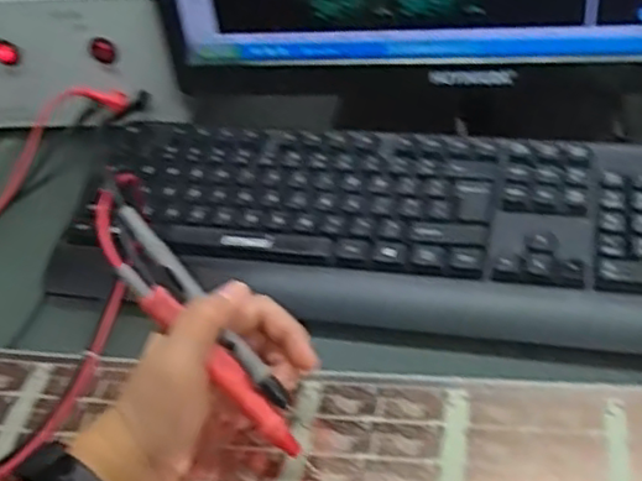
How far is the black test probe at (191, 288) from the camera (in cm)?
37.7
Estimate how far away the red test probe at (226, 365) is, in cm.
37.4
